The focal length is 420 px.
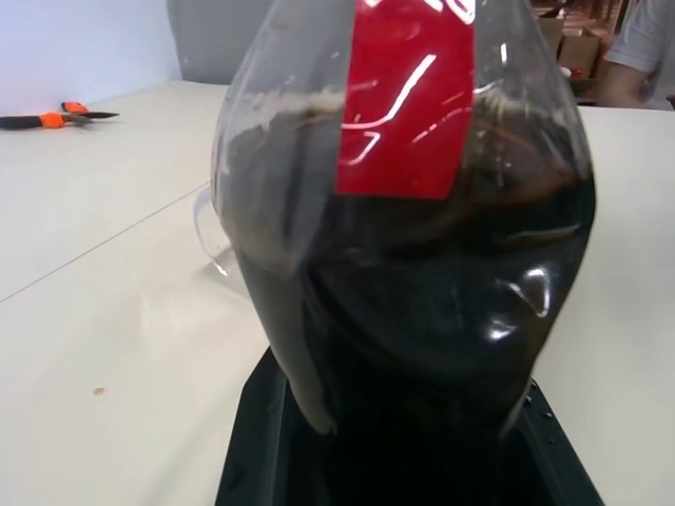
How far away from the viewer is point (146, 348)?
22.4 cm

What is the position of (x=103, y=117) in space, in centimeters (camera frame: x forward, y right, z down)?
(62.5, -36.0, -20.1)

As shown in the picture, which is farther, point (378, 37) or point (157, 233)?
point (157, 233)

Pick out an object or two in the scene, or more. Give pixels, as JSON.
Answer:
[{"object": "wine glass", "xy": [212, 227]}, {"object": "dark drink", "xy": [421, 317]}]

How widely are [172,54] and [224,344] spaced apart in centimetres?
83.6

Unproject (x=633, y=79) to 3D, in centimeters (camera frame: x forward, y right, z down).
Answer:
(91.2, 63.4, -37.4)

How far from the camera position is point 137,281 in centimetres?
27.5

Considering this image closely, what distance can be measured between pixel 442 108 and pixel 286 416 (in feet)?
0.24

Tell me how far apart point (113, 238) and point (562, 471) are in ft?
1.10

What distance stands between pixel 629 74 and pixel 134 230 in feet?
3.44

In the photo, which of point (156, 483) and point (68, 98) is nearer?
point (156, 483)

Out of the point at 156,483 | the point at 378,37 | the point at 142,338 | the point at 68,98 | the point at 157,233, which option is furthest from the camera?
the point at 68,98

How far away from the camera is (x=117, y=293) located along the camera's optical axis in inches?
10.43

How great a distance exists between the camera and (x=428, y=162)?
0.10m

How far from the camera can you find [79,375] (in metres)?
0.21

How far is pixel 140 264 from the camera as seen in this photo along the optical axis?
0.29 metres

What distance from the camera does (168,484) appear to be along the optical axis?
16.2 cm

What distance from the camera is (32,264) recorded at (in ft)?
0.97
